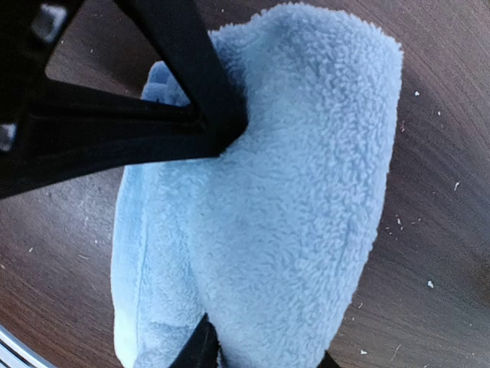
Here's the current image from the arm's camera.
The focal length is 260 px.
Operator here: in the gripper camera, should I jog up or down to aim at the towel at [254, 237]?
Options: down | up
up
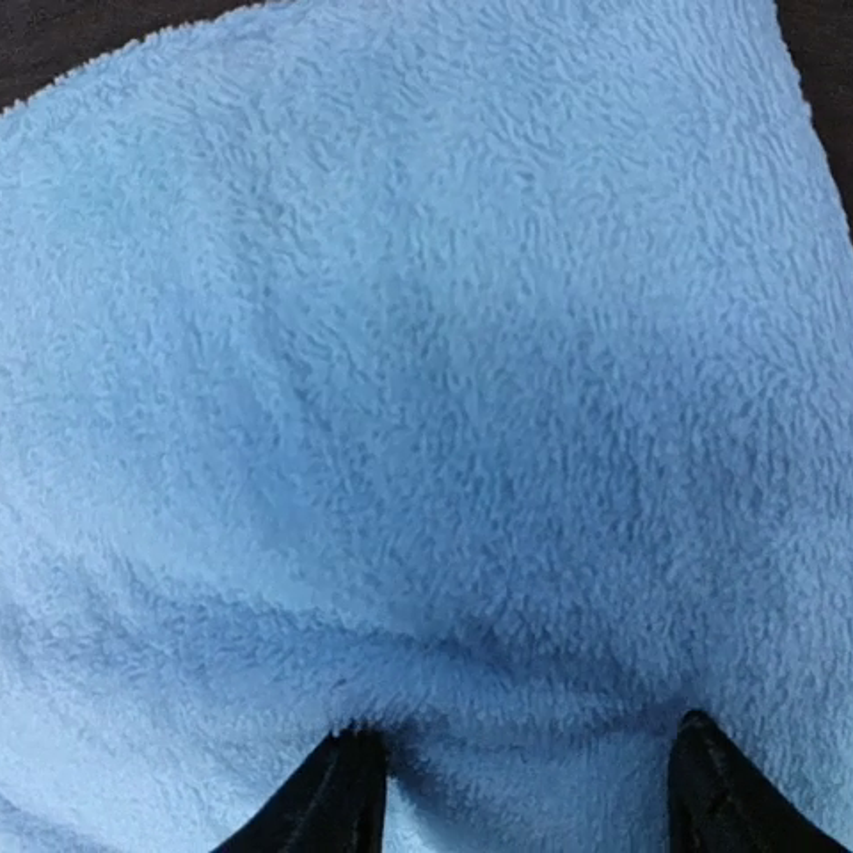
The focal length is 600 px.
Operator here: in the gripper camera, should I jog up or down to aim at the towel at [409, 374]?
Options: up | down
up
